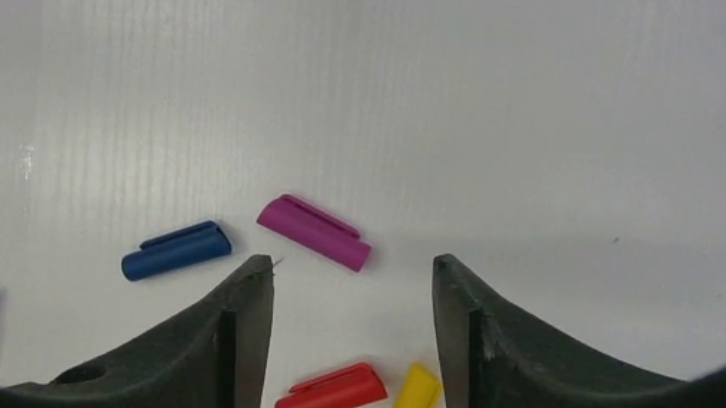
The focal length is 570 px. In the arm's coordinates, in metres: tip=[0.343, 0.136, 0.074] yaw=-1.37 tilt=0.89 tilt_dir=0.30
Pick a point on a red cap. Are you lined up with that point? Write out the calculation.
Red cap: pixel (332, 394)
Spot straight below the gripper: (372, 248)
Offset right in the image ≈ -0.015 m
Offset up in the image ≈ -0.053 m
Image right, in the arm's axes = (cos(yaw), sin(yaw)) = (cos(-1.37), sin(-1.37)) = (0.199, -0.980)
Image up, in the arm's axes = (-sin(yaw), cos(yaw)) = (0.980, 0.199)
Move = offset right × image right + offset up × image up = -0.015 × (0.199, -0.980) + (-0.053) × (0.980, 0.199) = (-0.055, 0.004) m
Target = tip + move = (0.343, 0.136) + (-0.055, 0.004) = (0.288, 0.140) m
Length of the move = √((-0.055)² + 0.004²) = 0.055 m
Lined up (within 0.02 m)? 0.055 ≥ 0.02, so no
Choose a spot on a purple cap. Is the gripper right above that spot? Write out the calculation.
Purple cap: pixel (313, 232)
Spot straight below the gripper: (372, 248)
Offset right in the image ≈ -0.020 m
Offset up in the image ≈ 0.006 m
Image right, in the arm's axes = (cos(yaw), sin(yaw)) = (cos(-1.37), sin(-1.37)) = (0.199, -0.980)
Image up, in the arm's axes = (-sin(yaw), cos(yaw)) = (0.980, 0.199)
Move = offset right × image right + offset up × image up = -0.020 × (0.199, -0.980) + 0.006 × (0.980, 0.199) = (0.002, 0.021) m
Target = tip + move = (0.343, 0.136) + (0.002, 0.021) = (0.345, 0.157) m
Length of the move = √(0.002² + 0.021²) = 0.021 m
Lined up (within 0.02 m)? 0.021 ≥ 0.02, so no
